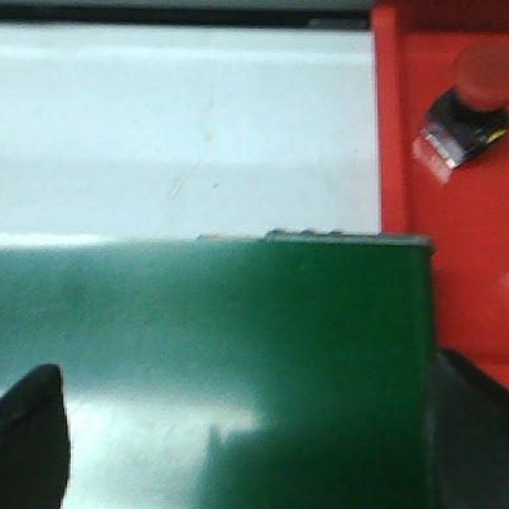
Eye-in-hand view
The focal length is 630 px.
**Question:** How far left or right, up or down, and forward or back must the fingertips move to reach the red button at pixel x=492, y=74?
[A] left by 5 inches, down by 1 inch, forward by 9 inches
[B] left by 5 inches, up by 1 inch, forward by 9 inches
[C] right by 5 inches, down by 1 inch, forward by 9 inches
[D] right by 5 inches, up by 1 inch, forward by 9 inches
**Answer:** D

